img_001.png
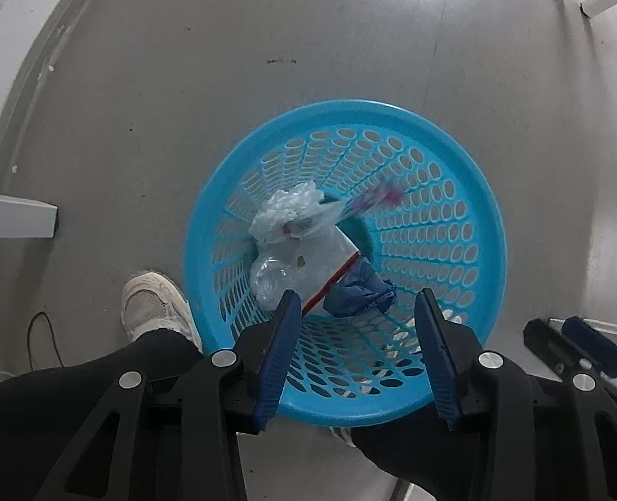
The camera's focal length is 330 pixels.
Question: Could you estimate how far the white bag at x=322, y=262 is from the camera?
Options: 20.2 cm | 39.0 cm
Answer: 39.0 cm

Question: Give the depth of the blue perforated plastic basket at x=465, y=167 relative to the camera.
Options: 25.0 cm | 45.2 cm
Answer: 25.0 cm

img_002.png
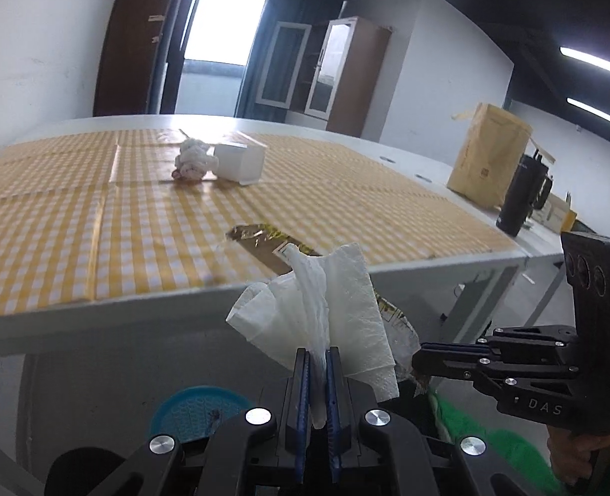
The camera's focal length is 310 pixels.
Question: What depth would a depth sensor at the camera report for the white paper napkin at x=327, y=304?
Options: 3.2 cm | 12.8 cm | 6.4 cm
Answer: 12.8 cm

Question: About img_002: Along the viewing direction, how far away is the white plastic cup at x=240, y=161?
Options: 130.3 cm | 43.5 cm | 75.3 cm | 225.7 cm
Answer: 43.5 cm

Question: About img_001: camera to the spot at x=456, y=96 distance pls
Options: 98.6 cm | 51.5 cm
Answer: 51.5 cm

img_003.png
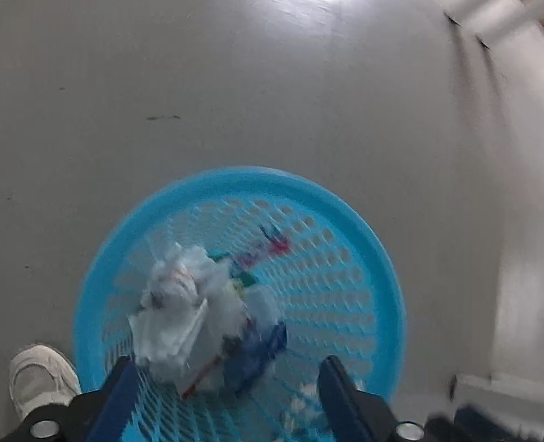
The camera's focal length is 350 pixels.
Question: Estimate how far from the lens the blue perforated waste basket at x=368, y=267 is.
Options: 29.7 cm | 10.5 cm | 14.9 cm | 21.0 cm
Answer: 29.7 cm

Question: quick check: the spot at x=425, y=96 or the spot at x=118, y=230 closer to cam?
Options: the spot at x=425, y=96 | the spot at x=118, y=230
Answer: the spot at x=118, y=230

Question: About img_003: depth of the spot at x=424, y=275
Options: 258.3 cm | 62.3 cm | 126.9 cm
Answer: 62.3 cm

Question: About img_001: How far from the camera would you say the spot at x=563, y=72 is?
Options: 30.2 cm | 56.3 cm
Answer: 56.3 cm

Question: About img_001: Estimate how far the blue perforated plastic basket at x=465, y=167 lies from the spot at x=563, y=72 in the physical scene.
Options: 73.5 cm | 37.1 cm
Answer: 73.5 cm

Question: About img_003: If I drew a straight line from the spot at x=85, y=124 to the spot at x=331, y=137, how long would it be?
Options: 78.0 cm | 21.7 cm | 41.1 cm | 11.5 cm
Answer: 41.1 cm

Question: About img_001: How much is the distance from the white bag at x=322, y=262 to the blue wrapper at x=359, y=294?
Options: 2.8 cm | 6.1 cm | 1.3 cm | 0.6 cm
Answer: 6.1 cm

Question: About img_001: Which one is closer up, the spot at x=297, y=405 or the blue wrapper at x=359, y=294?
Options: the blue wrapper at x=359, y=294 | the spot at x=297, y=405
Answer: the spot at x=297, y=405

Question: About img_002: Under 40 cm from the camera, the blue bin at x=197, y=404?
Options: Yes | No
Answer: No

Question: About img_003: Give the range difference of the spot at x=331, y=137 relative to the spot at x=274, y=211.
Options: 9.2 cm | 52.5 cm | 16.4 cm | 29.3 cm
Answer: 29.3 cm

